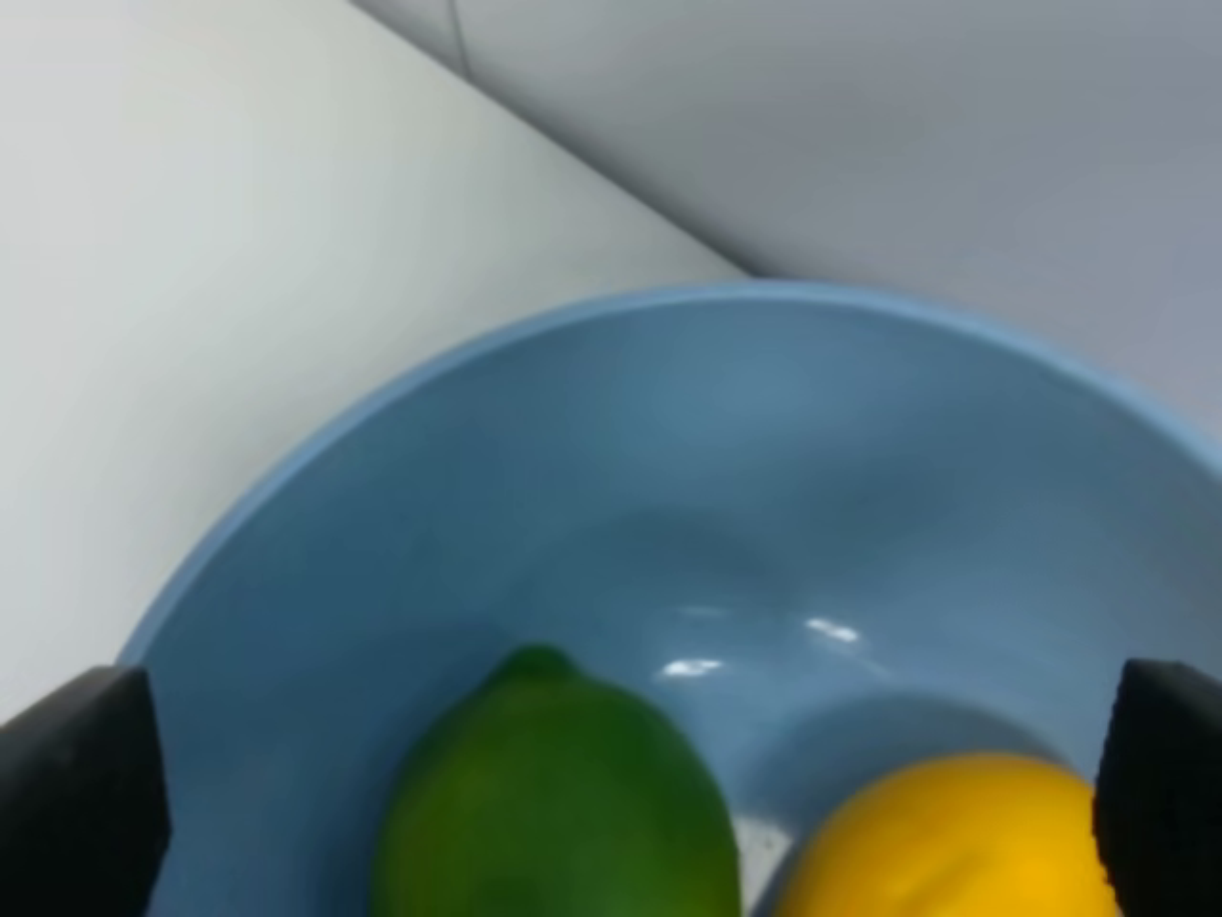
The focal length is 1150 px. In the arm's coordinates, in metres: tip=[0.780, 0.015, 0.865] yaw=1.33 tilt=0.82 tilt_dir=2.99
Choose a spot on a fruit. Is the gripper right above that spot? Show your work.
Fruit: pixel (969, 835)
Where the gripper would land: (678, 837)
Error right in the image ~ 0.042 m
Error up in the image ~ -0.001 m
Image right, in the arm's axes = (cos(yaw), sin(yaw)) = (cos(1.33), sin(1.33)) = (0.238, 0.971)
Image up, in the arm's axes = (-sin(yaw), cos(yaw)) = (-0.971, 0.238)
Move = error right * image right + error up * image up = 0.042 * (0.238, 0.971) + (-0.001) * (-0.971, 0.238) = (0.011, 0.041) m
Goal = tip + move = (0.780, 0.015) + (0.011, 0.041) = (0.791, 0.056) m
Length of the move = sqrt(0.011**2 + 0.041**2) = 0.042 m
Lined up (within 0.02 m)? 0.042 >= 0.02, so no
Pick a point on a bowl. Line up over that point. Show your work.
Bowl: pixel (860, 530)
Where the gripper would land: (678, 837)
Error right in the image ~ 0.036 m
Error up in the image ~ 0.059 m
Image right, in the arm's axes = (cos(yaw), sin(yaw)) = (cos(1.33), sin(1.33)) = (0.238, 0.971)
Image up, in the arm's axes = (-sin(yaw), cos(yaw)) = (-0.971, 0.238)
Move = error right * image right + error up * image up = 0.036 * (0.238, 0.971) + 0.059 * (-0.971, 0.238) = (-0.049, 0.049) m
Goal = tip + move = (0.780, 0.015) + (-0.049, 0.049) = (0.731, 0.064) m
Length of the move = sqrt((-0.049)**2 + 0.049**2) = 0.069 m
Lined up already (within 0.02 m)? 0.069 >= 0.02, so no
